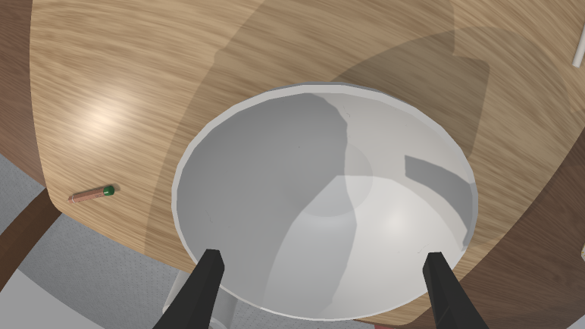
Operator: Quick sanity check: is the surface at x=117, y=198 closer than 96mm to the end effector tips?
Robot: no
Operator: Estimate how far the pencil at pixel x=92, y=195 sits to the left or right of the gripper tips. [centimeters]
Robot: left by 21.4cm
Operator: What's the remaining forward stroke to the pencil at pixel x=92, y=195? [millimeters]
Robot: 71mm
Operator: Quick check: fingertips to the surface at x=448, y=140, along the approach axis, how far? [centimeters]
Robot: 1.2cm
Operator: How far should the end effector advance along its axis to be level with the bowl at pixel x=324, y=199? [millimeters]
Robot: 72mm
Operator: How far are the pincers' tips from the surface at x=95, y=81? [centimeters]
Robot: 20.0cm
